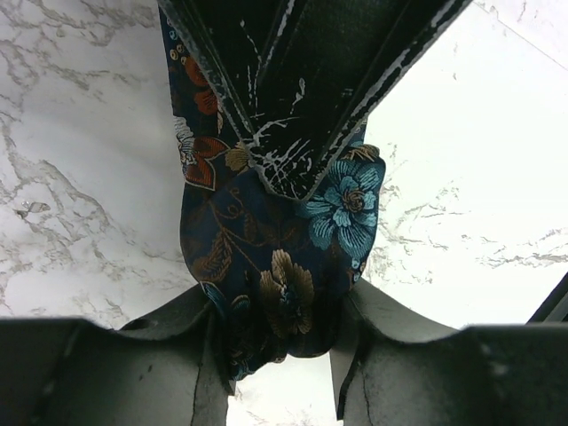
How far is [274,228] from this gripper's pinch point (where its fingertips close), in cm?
5.5

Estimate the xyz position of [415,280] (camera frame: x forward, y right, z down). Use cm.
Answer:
(18.0, 6.6, 3.5)

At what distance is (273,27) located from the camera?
2.48 inches

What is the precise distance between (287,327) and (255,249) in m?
0.02

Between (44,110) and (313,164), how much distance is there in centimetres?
10.4

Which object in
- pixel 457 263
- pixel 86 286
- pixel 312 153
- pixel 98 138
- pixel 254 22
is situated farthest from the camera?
pixel 457 263

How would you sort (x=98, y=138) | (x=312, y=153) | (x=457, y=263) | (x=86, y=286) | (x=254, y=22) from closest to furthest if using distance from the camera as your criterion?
(x=254, y=22), (x=312, y=153), (x=98, y=138), (x=86, y=286), (x=457, y=263)

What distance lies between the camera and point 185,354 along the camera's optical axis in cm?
6.1

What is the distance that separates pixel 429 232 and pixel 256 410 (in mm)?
137

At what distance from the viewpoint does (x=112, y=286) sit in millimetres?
154

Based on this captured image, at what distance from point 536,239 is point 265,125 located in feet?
0.57

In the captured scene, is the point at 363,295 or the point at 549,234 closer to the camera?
the point at 363,295

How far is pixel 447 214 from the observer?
16.8cm

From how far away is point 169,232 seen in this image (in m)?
0.15

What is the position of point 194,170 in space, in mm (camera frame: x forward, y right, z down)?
(105, -28, -13)

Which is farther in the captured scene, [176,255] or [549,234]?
[549,234]

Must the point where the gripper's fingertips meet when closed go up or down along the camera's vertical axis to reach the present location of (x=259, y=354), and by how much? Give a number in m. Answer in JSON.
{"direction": "down", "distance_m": 0.021}

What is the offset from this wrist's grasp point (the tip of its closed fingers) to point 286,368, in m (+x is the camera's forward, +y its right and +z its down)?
(0.039, 0.000, 0.065)

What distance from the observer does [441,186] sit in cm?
16.2

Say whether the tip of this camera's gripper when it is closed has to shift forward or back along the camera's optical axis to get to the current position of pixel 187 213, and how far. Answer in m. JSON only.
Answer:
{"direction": "back", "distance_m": 0.047}

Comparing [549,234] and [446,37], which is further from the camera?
[549,234]

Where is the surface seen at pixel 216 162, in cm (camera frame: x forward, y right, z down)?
(10.3, -2.1, -1.5)

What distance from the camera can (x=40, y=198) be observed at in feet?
0.44

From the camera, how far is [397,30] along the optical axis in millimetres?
60

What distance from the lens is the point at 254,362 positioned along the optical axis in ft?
0.33

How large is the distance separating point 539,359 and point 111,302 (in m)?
0.17

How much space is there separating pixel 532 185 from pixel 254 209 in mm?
149
